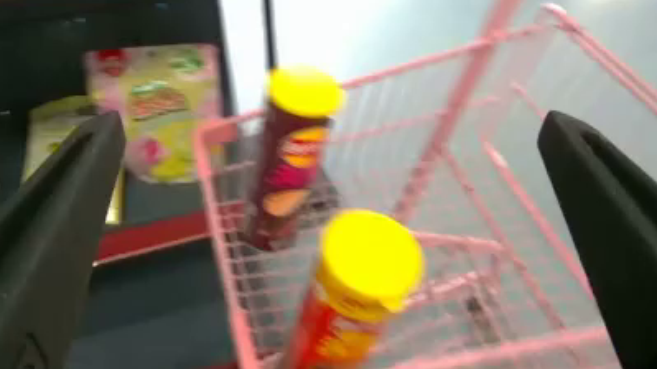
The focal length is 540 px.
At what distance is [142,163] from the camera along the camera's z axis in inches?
29.49

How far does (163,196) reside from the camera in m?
0.758

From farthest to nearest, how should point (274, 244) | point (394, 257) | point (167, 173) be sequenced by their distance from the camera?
point (167, 173)
point (274, 244)
point (394, 257)

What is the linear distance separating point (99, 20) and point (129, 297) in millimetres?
545

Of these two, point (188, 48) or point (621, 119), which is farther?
point (621, 119)

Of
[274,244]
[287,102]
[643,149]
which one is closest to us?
[287,102]

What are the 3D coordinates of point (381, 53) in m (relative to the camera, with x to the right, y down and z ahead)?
(0.175, -0.453, 1.874)

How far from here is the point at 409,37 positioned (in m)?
1.941

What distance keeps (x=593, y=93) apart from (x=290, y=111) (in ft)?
4.935

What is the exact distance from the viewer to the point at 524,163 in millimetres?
1484

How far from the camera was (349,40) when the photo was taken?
1.915 meters

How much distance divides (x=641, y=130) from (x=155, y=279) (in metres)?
1.388

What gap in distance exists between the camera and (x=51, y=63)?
818mm

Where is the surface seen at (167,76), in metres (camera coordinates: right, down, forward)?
(-0.213, -0.139, 0.681)

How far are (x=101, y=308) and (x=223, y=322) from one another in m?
0.246

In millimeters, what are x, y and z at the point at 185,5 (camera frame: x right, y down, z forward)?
(-230, -282, 823)

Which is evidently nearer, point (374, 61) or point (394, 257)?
point (394, 257)

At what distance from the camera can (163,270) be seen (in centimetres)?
108.5

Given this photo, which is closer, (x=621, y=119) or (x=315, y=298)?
(x=315, y=298)

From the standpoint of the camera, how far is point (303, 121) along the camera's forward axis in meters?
0.458

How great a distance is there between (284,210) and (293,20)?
157.9 cm

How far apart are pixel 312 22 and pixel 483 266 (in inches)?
46.77

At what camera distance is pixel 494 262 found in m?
1.158
